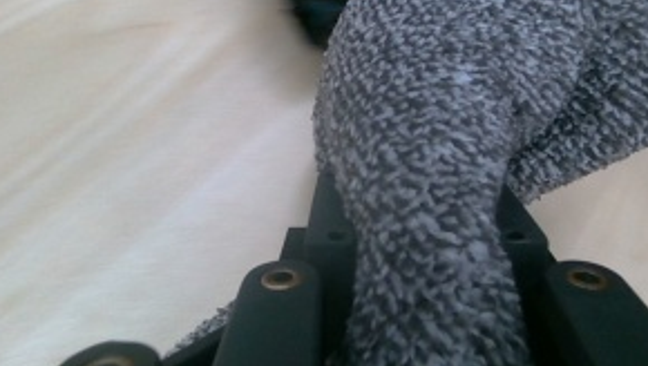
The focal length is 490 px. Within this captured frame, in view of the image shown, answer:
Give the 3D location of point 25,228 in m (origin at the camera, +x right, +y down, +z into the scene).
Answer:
(-0.079, 0.012, 0.134)

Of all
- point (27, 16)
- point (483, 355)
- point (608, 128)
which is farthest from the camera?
point (27, 16)

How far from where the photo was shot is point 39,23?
15.3 centimetres

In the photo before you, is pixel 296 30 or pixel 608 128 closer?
pixel 608 128

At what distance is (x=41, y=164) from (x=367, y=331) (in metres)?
0.114

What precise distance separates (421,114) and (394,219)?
17 millimetres

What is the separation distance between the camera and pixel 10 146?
140mm

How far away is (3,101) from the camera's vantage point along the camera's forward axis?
144 mm

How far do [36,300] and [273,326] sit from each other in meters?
0.095

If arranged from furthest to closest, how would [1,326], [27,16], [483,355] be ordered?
[27,16] > [1,326] > [483,355]

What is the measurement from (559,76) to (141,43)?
0.420 feet

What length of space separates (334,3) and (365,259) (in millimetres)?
93

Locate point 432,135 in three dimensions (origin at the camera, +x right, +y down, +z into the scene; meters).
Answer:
(0.017, -0.007, 0.074)

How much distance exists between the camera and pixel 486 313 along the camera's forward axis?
64 millimetres

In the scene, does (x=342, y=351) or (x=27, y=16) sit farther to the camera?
(x=27, y=16)

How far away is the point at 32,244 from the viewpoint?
133 millimetres

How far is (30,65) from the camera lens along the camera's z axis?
0.149 meters

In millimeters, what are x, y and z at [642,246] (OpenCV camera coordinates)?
(112, 22, 162)

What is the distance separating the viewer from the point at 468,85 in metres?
0.075

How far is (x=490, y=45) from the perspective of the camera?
0.250 ft

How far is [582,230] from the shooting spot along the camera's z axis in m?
0.161

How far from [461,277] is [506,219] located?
0.020 meters

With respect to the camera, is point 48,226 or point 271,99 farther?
point 271,99
